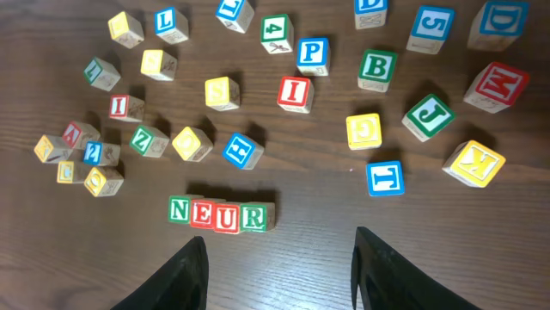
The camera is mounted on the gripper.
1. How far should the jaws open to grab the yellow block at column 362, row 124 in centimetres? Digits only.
3
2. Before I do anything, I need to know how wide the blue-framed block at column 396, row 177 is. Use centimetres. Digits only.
3
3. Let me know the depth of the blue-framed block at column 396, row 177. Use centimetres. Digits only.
25
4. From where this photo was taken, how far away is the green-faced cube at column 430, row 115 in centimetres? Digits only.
25
